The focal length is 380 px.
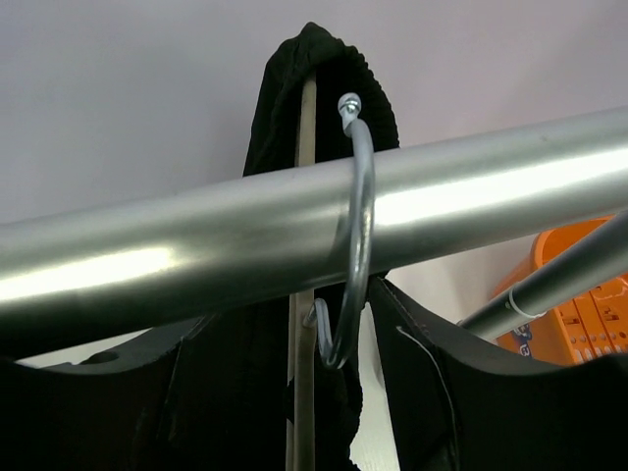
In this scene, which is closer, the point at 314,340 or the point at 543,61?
the point at 314,340

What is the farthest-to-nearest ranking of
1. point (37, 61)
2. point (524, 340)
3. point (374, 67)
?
point (524, 340), point (374, 67), point (37, 61)

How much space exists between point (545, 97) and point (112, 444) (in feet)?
2.17

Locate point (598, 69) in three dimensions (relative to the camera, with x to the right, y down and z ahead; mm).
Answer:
(395, -238, 529)

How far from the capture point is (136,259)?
0.269 feet

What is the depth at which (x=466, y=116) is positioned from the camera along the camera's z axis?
54.7 centimetres

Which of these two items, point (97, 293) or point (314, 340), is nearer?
point (97, 293)

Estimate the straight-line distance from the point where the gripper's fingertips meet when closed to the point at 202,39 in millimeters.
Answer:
303

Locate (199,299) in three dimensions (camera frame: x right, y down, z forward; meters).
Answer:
(-0.027, 0.014, 0.088)

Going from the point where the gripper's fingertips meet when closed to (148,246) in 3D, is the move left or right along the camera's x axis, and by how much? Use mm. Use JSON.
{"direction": "left", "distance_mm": 34}

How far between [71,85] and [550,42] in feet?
1.76

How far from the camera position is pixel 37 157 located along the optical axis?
0.42 meters

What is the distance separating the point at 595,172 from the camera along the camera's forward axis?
0.321ft

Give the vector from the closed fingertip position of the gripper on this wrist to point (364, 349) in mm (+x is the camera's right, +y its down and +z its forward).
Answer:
(70, 135, 382)

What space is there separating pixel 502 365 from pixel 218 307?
0.06 meters

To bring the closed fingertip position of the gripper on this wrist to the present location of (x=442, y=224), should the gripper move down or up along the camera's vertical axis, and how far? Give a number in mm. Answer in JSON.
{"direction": "up", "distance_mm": 23}

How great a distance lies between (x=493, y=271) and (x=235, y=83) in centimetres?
46.7

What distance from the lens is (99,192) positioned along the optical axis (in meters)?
0.50

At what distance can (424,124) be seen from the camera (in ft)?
1.77

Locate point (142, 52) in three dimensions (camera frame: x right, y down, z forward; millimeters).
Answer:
(-158, -170, 346)

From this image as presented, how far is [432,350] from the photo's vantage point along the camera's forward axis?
8.1 cm

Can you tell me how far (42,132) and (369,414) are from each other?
0.50 meters

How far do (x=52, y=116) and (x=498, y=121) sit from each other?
58.0 centimetres

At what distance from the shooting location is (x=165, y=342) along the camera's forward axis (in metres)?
0.08

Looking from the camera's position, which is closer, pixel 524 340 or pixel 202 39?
pixel 202 39

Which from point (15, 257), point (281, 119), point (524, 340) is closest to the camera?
point (15, 257)

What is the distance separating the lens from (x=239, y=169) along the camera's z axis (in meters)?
0.53
